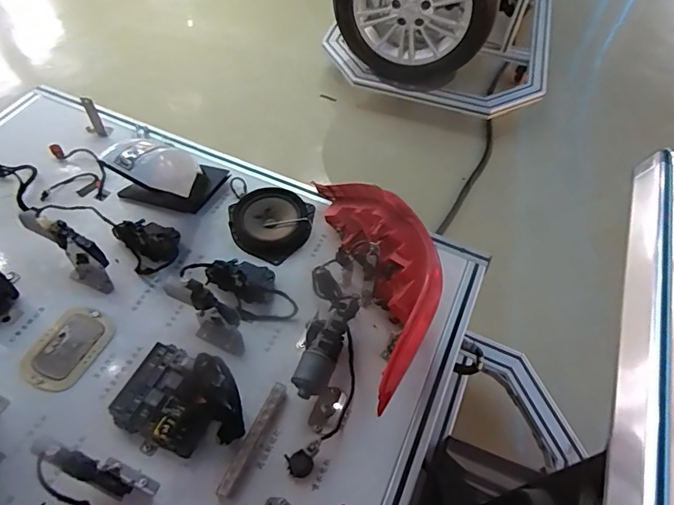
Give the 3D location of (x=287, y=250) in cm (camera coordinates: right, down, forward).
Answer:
(-10.5, -0.3, 100.2)

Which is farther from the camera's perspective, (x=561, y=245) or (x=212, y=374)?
(x=561, y=245)

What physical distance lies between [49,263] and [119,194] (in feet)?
0.680

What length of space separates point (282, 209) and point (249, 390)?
15.78 inches

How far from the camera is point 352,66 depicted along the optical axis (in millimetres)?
1956

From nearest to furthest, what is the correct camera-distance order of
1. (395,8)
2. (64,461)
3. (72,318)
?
(64,461) < (72,318) < (395,8)

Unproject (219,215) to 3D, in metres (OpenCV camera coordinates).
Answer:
(-0.260, -0.082, 1.048)

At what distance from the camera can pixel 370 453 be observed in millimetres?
783

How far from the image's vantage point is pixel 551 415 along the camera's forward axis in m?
1.131

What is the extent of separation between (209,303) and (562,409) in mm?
976

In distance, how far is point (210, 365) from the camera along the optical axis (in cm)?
77.5

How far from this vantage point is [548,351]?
4.422 feet

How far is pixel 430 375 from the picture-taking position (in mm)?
856

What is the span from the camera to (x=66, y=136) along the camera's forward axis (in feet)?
3.751

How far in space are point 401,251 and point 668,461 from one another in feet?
1.628

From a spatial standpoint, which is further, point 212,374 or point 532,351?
point 532,351

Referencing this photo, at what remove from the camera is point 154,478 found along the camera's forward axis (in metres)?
0.744

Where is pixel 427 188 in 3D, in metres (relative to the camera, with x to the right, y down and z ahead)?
(0.336, -0.238, 1.758)

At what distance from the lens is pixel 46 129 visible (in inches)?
45.21

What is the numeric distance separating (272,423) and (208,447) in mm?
112

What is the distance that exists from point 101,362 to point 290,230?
1.442ft

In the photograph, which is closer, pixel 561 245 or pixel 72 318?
pixel 72 318

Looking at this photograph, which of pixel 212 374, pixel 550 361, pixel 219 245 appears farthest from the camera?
pixel 550 361
